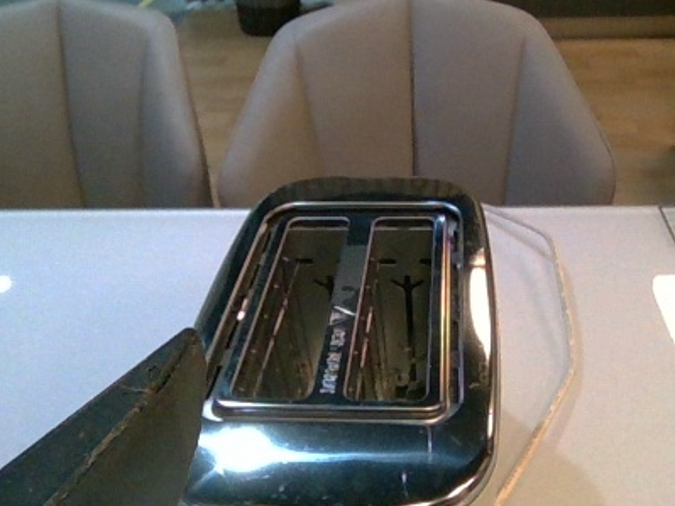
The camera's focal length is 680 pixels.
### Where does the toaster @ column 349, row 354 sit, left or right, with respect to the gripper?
left

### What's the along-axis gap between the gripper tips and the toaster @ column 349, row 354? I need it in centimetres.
17.6

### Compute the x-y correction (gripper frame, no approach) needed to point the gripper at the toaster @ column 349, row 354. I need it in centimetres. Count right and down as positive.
[-4.6, 16.0]

